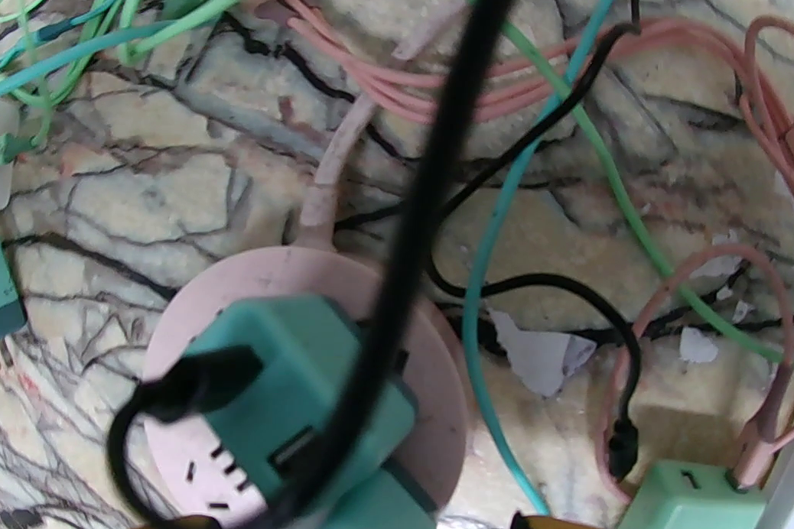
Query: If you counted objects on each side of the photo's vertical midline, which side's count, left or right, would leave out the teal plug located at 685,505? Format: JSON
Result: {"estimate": "left"}
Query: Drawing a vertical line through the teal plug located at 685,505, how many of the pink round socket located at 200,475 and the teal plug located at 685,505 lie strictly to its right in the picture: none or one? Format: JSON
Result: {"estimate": "none"}
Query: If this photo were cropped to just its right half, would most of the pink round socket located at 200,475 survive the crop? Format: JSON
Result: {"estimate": "no"}
